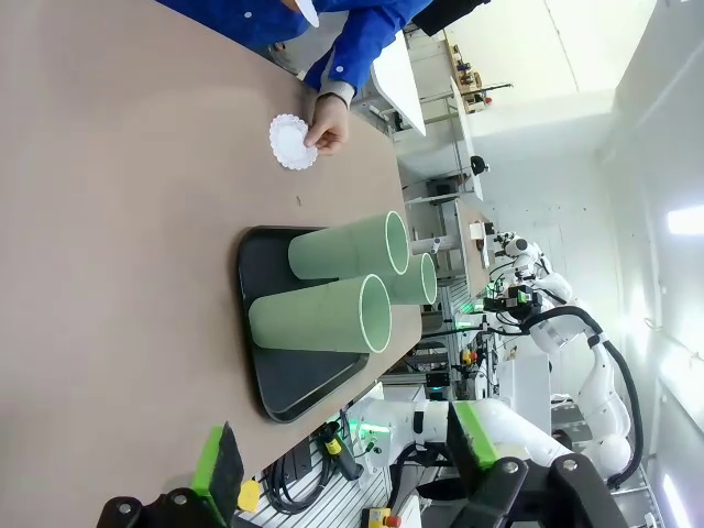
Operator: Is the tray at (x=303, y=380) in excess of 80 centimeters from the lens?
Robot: nope
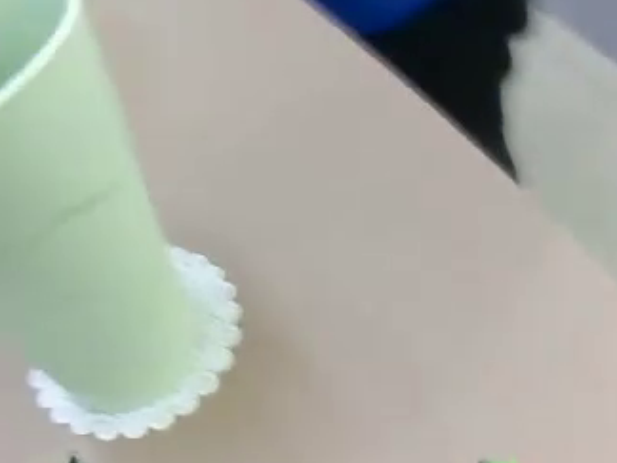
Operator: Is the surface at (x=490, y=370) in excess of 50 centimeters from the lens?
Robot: nope
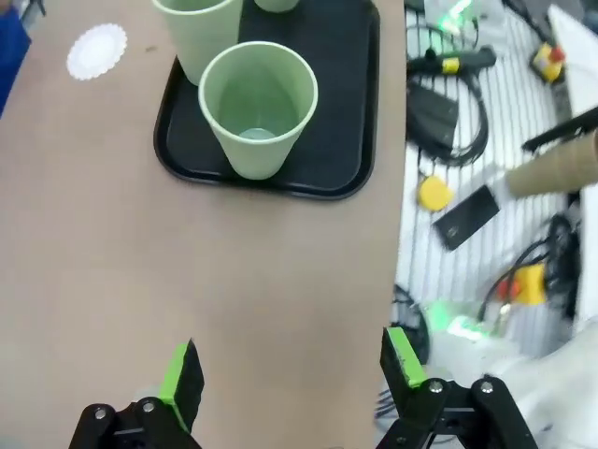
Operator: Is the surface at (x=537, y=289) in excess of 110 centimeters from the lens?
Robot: nope
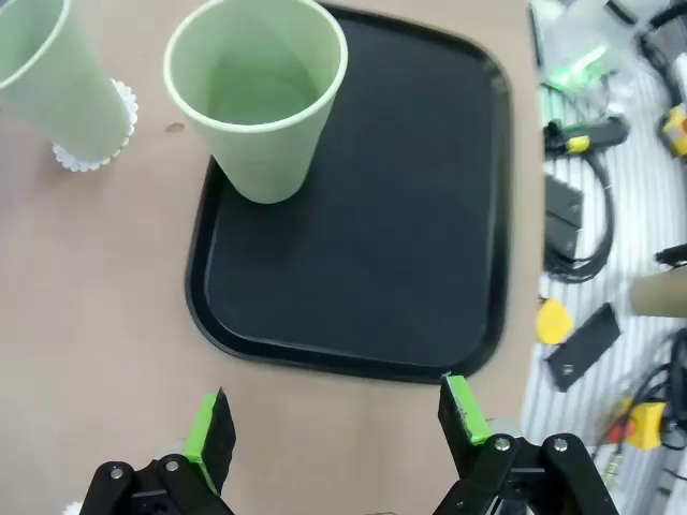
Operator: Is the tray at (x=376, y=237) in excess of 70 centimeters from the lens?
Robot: nope
